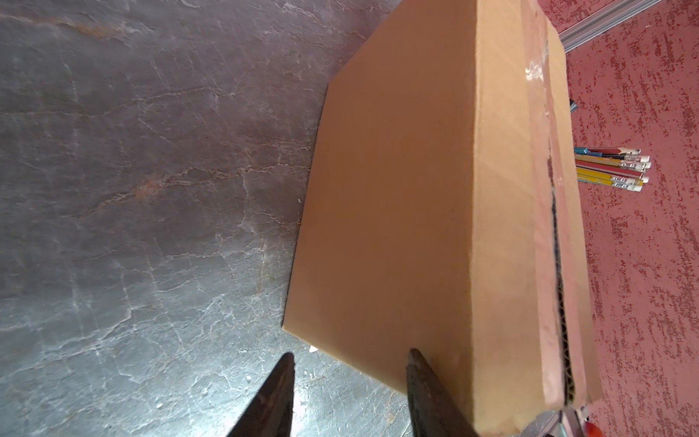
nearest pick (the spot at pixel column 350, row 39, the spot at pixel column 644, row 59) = the spot at pixel column 350, row 39
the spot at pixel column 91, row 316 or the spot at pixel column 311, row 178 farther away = the spot at pixel column 311, row 178
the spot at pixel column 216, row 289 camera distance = 18.7 centimeters
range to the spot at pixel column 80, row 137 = 15.7 centimeters
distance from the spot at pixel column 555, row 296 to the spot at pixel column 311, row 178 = 18.8 centimeters
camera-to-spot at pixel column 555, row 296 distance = 11.8 centimeters
